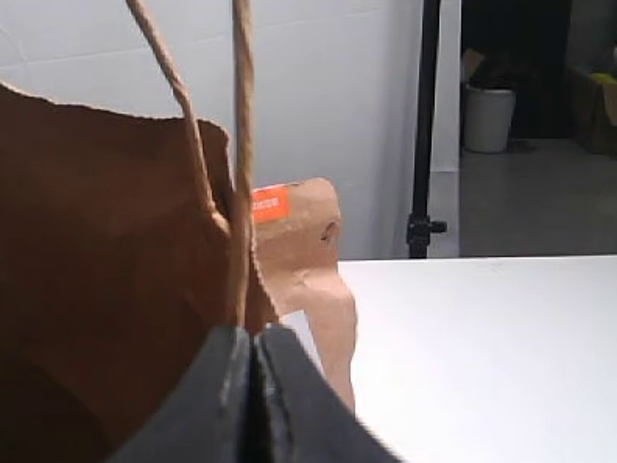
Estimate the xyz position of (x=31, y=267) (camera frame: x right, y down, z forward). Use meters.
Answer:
(-0.115, 0.015, 0.313)

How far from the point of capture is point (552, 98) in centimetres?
356.5

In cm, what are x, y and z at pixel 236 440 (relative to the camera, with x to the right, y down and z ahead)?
(-0.8, 2.3, 8.4)

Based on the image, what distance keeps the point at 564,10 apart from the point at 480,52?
384mm

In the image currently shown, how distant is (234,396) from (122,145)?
0.641 feet

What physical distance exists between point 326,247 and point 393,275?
0.894ft

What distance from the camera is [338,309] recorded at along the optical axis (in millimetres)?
415

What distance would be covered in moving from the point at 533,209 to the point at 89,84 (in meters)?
2.151

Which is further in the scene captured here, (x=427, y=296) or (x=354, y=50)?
(x=354, y=50)

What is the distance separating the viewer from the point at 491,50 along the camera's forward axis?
3490mm

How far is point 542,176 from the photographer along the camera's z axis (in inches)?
121.32

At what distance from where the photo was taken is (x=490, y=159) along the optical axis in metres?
3.303

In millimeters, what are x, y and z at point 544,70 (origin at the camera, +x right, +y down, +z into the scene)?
(1043, -717, 3523)

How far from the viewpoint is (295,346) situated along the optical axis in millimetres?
109

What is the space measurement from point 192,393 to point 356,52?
83.6 centimetres

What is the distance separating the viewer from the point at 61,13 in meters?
0.853

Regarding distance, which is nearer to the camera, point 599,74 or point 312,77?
point 312,77

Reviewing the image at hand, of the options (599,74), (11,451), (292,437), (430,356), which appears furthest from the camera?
(599,74)

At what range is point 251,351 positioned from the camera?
0.346 feet

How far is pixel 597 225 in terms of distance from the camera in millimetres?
2625

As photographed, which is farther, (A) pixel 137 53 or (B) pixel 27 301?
(A) pixel 137 53

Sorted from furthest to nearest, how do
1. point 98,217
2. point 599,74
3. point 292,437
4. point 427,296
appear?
1. point 599,74
2. point 427,296
3. point 98,217
4. point 292,437

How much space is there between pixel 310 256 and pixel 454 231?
1.911ft
